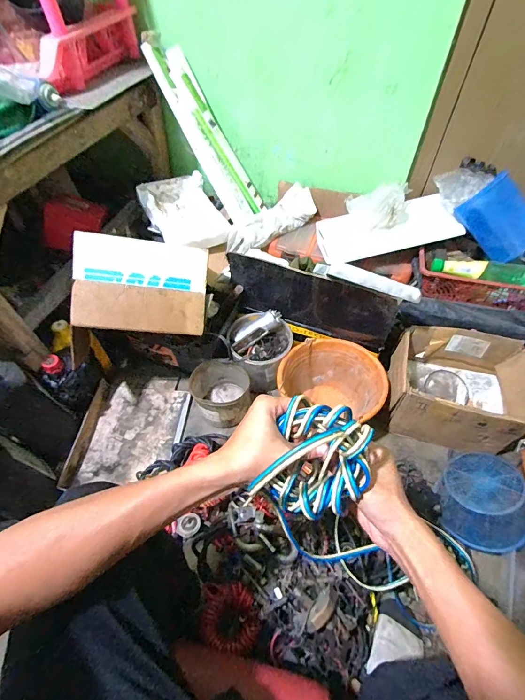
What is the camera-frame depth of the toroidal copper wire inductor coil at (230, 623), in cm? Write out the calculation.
Opposite edges: (234, 582), (234, 655)
Actual size parallel to the image plane ≈ 12.7 cm
Apparent size = 655 - 582 = 73 px
Focal length ≈ 340 px
Depth = focal length × actual size / apparent size = 340 × 12.7 / 73 = 59.2 cm
